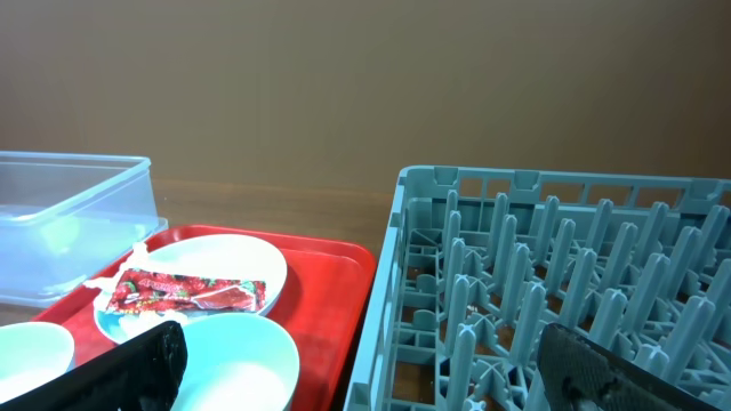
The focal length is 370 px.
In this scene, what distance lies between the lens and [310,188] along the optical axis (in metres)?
0.653

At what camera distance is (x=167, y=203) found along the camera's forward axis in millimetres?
610

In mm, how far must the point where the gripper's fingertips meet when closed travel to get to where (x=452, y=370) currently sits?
168

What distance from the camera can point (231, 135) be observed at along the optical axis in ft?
2.121

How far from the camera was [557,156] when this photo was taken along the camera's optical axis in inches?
22.01

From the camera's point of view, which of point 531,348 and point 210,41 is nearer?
point 531,348

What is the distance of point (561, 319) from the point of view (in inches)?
13.03

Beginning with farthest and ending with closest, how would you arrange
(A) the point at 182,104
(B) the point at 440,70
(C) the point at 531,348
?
(A) the point at 182,104
(B) the point at 440,70
(C) the point at 531,348

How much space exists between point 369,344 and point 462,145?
44.0 cm

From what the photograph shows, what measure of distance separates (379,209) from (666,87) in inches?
16.80

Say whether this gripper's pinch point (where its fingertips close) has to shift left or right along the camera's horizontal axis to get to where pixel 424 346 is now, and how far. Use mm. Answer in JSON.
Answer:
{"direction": "right", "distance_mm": 54}

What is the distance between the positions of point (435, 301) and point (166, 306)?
9.64 inches

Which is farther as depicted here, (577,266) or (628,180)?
(628,180)

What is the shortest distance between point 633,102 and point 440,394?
1.614ft

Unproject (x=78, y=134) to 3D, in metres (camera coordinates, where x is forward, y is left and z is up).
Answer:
(0.708, 0.547, 0.136)

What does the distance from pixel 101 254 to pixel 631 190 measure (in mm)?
622

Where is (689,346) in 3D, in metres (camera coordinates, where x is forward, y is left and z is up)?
(0.250, -0.223, -0.097)

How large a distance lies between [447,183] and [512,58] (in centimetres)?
21.9

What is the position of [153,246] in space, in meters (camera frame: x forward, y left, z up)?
(0.473, 0.267, -0.053)

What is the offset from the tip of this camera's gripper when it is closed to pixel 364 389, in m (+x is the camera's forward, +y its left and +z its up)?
(0.084, -0.002, -0.055)

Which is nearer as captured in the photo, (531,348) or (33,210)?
(531,348)

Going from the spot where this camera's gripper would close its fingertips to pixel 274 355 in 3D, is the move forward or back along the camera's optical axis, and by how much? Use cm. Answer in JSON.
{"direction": "forward", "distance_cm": 19.1}

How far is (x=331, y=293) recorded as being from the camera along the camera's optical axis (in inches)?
15.42

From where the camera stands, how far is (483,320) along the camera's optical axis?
30.7 centimetres

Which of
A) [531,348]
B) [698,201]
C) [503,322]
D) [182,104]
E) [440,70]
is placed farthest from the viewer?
[182,104]

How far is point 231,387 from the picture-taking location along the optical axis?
28.6cm

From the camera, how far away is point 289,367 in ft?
0.867
